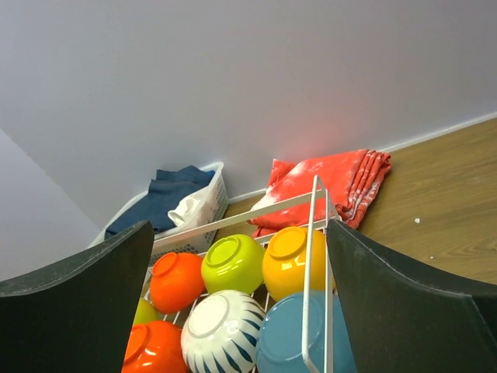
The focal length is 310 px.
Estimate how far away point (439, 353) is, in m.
0.06
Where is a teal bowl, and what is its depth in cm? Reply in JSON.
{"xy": [278, 353], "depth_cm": 27.7}
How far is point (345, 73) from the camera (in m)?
0.60
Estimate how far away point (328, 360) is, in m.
0.24
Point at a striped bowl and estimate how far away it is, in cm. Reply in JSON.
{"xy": [220, 334], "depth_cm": 32.9}
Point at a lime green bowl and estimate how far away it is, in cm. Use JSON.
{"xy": [231, 263], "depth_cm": 42.7}
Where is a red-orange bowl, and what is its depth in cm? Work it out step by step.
Position in the image: (176, 283)
Edge pixels: (173, 253), (179, 310)
Apparent size = sqrt((179 - 173)^2 + (310 - 253)^2) = 57 px
Physical size: about 9.1 cm
Distance = focal length * physical size / apparent size = 310 * 9.1 / 57 = 49.5 cm
